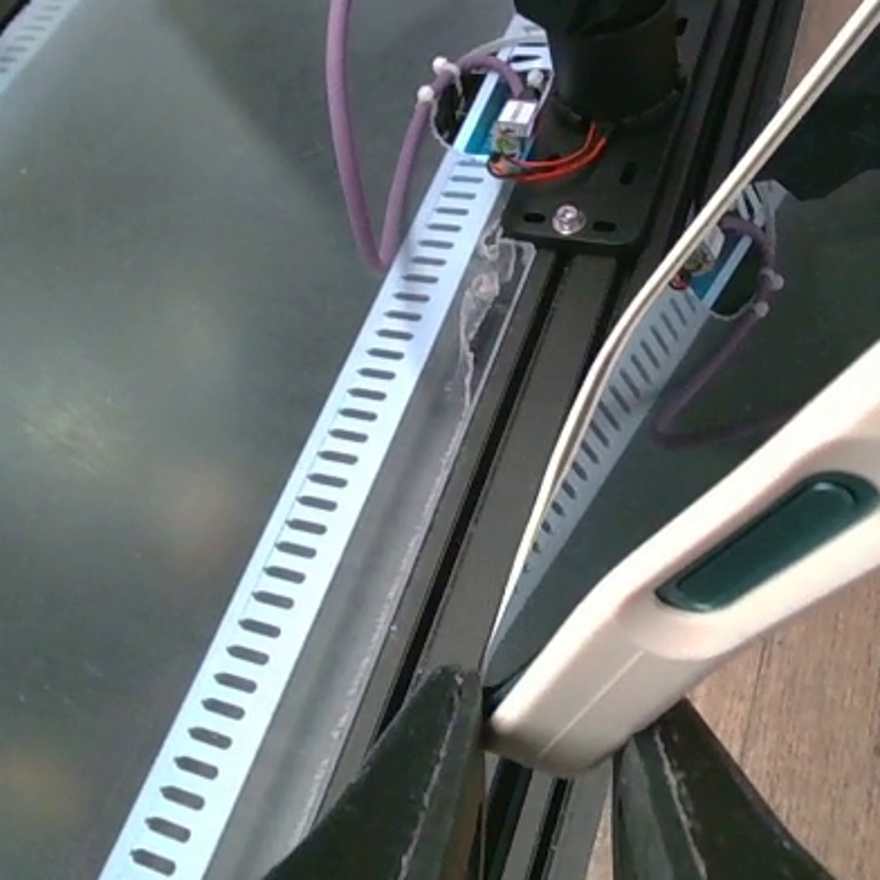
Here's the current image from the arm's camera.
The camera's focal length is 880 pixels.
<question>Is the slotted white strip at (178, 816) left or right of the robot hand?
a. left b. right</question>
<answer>a</answer>
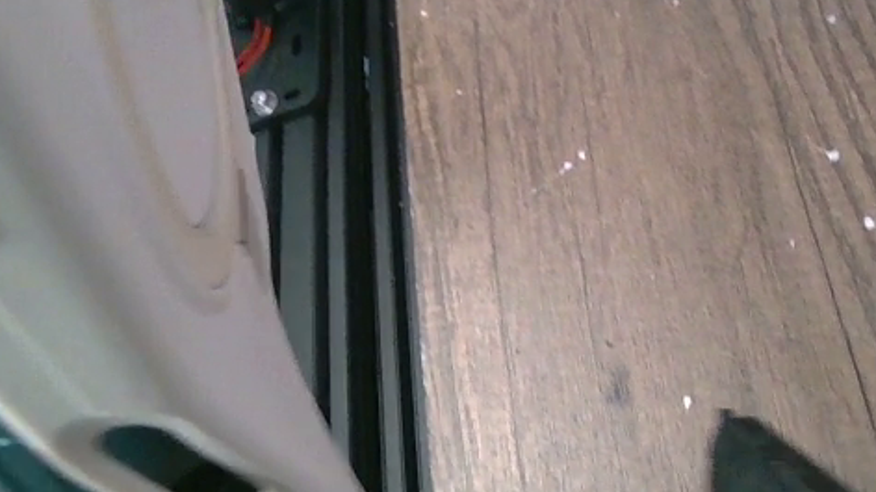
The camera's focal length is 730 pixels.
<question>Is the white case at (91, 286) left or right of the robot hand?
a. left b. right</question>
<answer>a</answer>
